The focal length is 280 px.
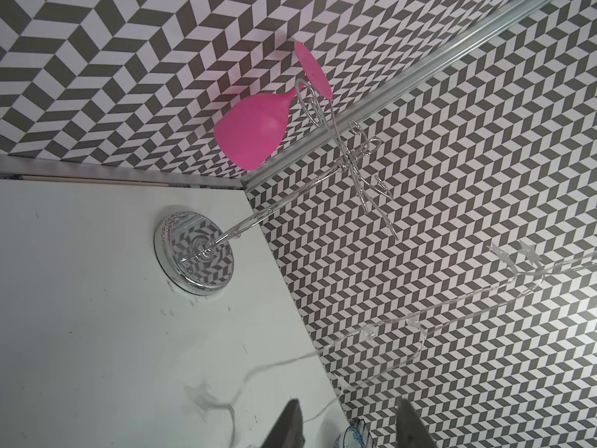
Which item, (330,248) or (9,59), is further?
(330,248)

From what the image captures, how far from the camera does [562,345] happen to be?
568 millimetres

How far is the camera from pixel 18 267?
337mm

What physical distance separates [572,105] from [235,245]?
780 millimetres

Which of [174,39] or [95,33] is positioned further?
[174,39]

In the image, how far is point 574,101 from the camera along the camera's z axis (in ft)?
1.724

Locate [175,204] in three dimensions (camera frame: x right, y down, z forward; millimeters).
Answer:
(-233, -33, 571)

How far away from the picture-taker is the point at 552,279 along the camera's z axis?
0.566 m

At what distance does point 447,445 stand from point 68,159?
100.5 centimetres

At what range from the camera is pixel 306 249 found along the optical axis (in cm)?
77.5

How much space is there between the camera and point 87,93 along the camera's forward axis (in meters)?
0.335

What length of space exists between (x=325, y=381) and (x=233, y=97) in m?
0.710

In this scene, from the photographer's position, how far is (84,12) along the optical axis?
10.37 inches

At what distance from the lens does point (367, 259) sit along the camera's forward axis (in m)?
0.715

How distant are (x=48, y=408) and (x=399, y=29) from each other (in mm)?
655

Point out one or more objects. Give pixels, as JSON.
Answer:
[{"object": "string light", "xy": [367, 332]}]

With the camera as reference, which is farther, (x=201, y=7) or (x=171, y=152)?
(x=171, y=152)

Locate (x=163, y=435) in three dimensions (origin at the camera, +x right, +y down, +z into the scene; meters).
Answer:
(-0.177, 0.264, 0.374)
